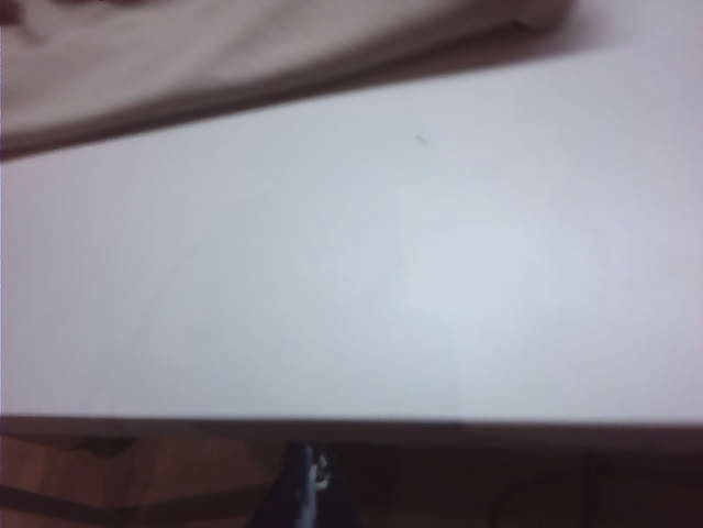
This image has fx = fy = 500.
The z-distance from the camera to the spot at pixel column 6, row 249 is 0.265 m.
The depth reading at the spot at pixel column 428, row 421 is 0.140 m.
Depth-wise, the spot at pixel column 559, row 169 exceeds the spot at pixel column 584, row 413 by 0.048 m.
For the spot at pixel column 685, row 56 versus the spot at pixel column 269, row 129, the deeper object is the spot at pixel column 269, row 129.
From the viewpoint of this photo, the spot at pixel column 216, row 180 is 0.241 m away.
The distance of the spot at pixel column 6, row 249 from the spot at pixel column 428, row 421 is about 0.247 m.
